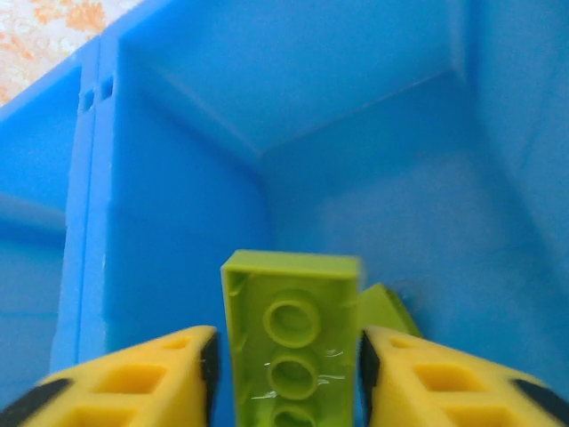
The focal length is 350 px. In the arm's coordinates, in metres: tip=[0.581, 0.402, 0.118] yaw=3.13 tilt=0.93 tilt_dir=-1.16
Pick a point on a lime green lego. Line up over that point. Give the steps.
Lime green lego: pixel (292, 330)
Spot straight below the gripper: (289, 341)
Error right in the image ≈ 0.004 m
Error up in the image ≈ 0.003 m
Image right, in the arm's axes = (cos(yaw), sin(yaw)) = (cos(3.13), sin(3.13)) = (-1.000, 0.012)
Image up, in the arm's axes = (-sin(yaw), cos(yaw)) = (-0.012, -1.000)
Move = error right · image right + error up · image up = 0.004 · (-1.000, 0.012) + 0.003 · (-0.012, -1.000) = (-0.004, -0.003) m
Target = tip + move = (0.581, 0.402) + (-0.004, -0.003) = (0.577, 0.399) m
Length of the move = √((-0.004)² + (-0.003)²) = 0.005 m
Lined up already (within 0.02 m)? 0.005 < 0.02, so yes
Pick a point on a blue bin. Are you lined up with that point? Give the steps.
Blue bin: pixel (356, 133)
Spot straight below the gripper: (289, 341)
Error right in the image ≈ -0.001 m
Error up in the image ≈ 0.115 m
Image right, in the arm's axes = (cos(yaw), sin(yaw)) = (cos(3.13), sin(3.13)) = (-1.000, 0.012)
Image up, in the arm's axes = (-sin(yaw), cos(yaw)) = (-0.012, -1.000)
Move = error right · image right + error up · image up = -0.001 · (-1.000, 0.012) + 0.115 · (-0.012, -1.000) = (0.000, -0.115) m
Target = tip + move = (0.581, 0.402) + (0.000, -0.115) = (0.581, 0.287) m
Length of the move = √(0.000² + (-0.115)²) = 0.115 m
Lined up (within 0.02 m)? 0.115 ≥ 0.02, so no
